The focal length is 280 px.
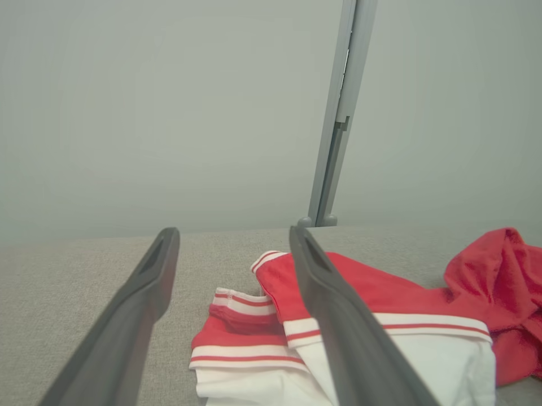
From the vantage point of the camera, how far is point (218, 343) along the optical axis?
21.1 centimetres

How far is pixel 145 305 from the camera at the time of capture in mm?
69

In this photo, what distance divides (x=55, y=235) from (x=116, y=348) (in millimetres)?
717

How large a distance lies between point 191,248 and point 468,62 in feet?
2.538

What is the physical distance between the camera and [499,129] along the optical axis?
2.662 feet

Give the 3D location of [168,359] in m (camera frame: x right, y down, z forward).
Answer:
(-0.082, 0.126, 0.208)

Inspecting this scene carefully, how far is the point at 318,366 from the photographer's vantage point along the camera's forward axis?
0.181 metres

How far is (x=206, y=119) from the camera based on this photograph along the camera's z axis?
595 mm

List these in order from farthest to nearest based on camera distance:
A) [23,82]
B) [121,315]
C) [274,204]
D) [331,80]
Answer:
[274,204] > [331,80] > [23,82] > [121,315]

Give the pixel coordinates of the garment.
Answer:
[385, 316]

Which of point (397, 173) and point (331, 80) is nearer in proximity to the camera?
point (331, 80)

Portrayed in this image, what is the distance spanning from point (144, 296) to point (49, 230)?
710 mm

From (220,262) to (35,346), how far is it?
0.650 ft

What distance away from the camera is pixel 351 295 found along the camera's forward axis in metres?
0.076

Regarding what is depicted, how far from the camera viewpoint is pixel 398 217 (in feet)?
2.800

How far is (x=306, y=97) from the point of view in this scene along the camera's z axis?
63.9cm

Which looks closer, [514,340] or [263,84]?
[514,340]

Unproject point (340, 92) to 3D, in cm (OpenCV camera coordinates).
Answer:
(15.6, -25.3, 66.4)
